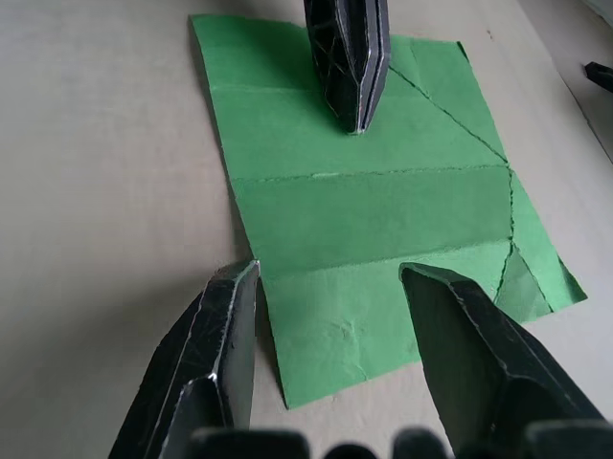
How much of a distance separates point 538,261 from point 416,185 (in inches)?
2.72

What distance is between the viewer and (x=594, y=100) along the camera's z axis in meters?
0.271

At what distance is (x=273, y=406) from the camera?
0.337ft

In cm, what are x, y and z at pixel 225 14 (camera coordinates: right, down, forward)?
(-3.3, -8.7, 15.2)

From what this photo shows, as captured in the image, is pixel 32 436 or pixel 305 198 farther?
pixel 305 198

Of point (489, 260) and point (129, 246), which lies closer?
point (129, 246)

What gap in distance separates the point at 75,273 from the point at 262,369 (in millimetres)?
56

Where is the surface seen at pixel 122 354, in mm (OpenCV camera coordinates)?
(-46, 32, 93)

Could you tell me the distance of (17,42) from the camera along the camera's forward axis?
109 mm

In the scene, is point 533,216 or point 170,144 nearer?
point 170,144

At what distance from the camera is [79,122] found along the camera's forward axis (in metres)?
0.109

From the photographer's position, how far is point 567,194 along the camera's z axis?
0.661 feet

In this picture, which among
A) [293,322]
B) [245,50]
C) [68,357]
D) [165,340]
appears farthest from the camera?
[245,50]

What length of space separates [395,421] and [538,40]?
0.288 m

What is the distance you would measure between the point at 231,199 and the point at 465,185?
108mm

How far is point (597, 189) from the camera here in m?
0.219

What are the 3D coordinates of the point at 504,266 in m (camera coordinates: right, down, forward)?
(0.085, 0.017, 0.159)

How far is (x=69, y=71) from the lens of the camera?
0.372 feet

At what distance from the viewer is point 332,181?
0.142m

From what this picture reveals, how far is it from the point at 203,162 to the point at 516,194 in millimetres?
149

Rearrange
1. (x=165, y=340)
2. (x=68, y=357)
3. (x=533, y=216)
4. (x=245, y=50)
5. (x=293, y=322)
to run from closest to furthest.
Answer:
1. (x=165, y=340)
2. (x=68, y=357)
3. (x=293, y=322)
4. (x=245, y=50)
5. (x=533, y=216)

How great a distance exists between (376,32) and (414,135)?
48 mm

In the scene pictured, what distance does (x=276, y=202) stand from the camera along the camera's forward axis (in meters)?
0.129
